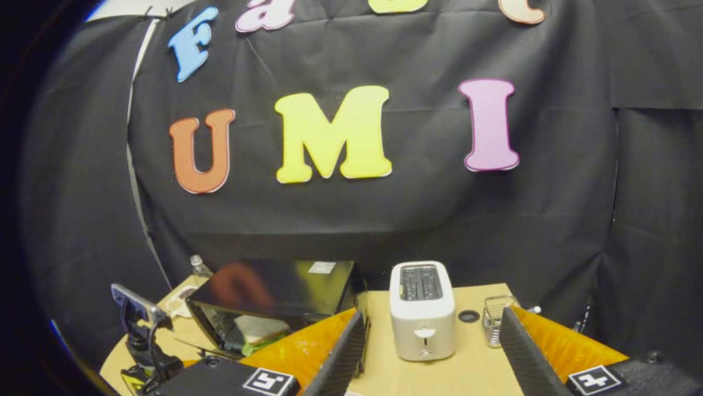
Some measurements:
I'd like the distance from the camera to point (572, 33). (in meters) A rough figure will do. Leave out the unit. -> 0.55
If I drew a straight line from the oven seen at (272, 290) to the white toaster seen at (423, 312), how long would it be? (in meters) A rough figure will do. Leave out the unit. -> 0.29
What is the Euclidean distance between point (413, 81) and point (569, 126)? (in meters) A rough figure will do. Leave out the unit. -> 0.51
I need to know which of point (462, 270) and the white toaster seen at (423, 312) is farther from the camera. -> point (462, 270)
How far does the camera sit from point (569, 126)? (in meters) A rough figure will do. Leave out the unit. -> 0.63
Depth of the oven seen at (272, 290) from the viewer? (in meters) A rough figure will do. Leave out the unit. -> 0.51
